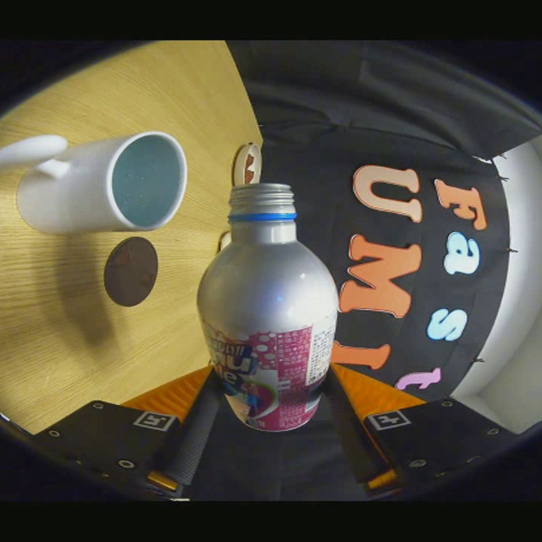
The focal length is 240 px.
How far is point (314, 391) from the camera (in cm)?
12.1
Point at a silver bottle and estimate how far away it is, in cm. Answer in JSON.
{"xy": [267, 301], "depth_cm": 9.1}
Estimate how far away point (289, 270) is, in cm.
9.6
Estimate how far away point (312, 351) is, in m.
0.10
